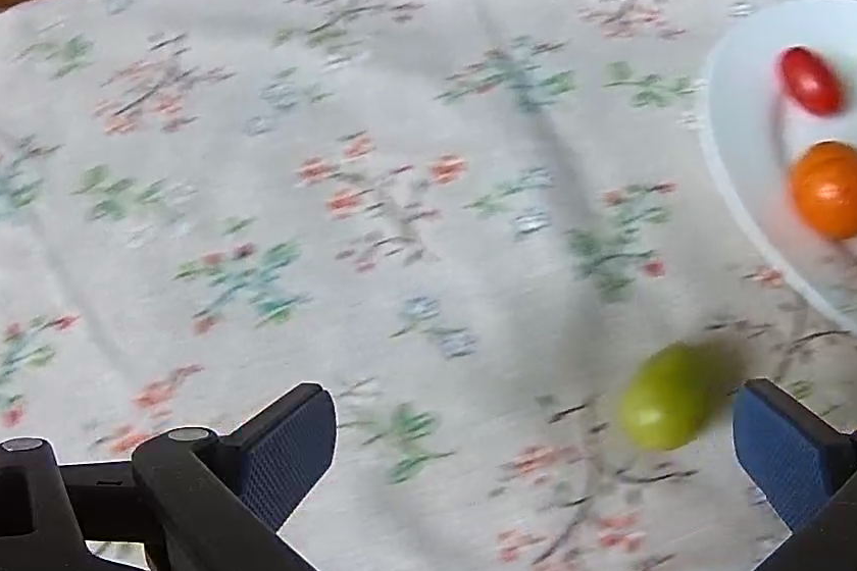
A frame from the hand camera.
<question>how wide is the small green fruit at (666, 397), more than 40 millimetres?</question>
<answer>no</answer>
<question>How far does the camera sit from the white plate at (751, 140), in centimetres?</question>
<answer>about 26.8 centimetres</answer>
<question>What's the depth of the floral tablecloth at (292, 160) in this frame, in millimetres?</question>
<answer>about 254 millimetres</answer>
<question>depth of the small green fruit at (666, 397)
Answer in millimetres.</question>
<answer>about 192 millimetres</answer>
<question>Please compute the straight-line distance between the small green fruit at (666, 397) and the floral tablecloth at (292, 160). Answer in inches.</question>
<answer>about 5.9 inches</answer>
